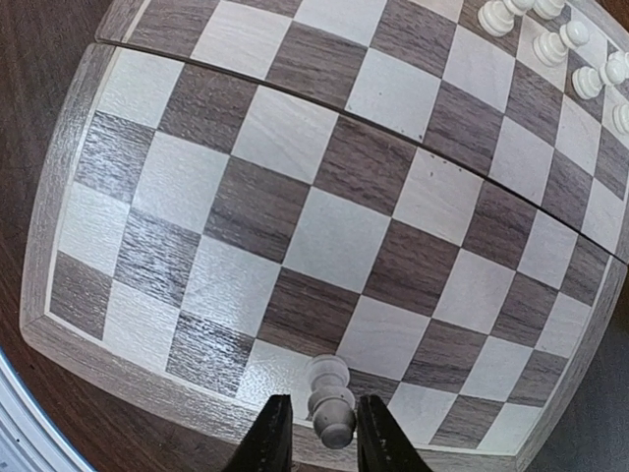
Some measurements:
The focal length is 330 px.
Query: What's the z-distance of the spot at pixel x=587, y=364 from the camera (mm)? Just the number.
Result: 133
Query: From the camera, how far is the spot at pixel x=212, y=329 (mm)? Just the number.
Result: 118
Query: In this picture, how far from the camera is the spot at pixel x=473, y=222 (mm)? Just the number.
Result: 120
Query: How far away from the viewer does the spot at pixel x=212, y=192 sit (mm)? Just the number.
Result: 113
Query: How far off is the spot at pixel x=30, y=229 from whoever took this picture (mm)? Just the number.
Result: 108
Query: How far is the spot at pixel x=473, y=222 from the spot at pixel x=212, y=329 (mm)? Just the number.
Result: 107
